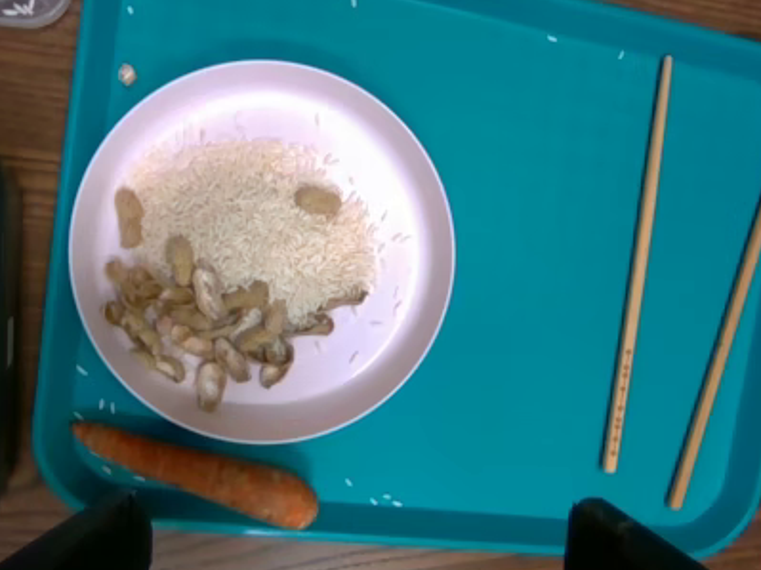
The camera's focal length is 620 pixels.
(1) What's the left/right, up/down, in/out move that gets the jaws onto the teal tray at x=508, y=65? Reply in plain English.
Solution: 0.080 meters right, 0.040 meters up and 0.287 meters forward, gripper frame.
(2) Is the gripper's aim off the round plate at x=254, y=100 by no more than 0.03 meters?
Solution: no
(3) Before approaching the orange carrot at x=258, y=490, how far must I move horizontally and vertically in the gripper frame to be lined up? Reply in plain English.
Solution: To line the gripper up with the orange carrot at x=258, y=490 in its own frame, it should move 0.050 meters left and 0.144 meters down.
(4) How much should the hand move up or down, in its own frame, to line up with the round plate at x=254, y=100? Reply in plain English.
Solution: The TCP, moving up or down in the tool frame to center on the round plate at x=254, y=100, needs to go 0.028 meters up.
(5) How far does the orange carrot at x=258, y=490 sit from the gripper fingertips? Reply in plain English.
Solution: Around 0.222 meters, I'd say.
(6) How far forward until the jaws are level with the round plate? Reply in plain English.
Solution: 0.246 meters forward.
